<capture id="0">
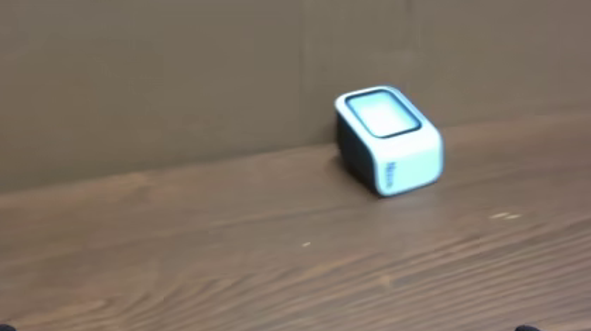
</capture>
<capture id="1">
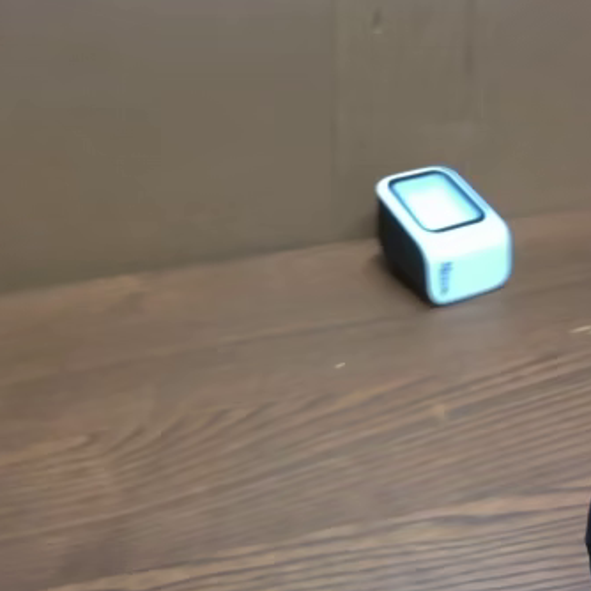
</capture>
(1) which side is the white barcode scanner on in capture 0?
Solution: right
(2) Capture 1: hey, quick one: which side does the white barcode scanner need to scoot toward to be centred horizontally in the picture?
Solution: left
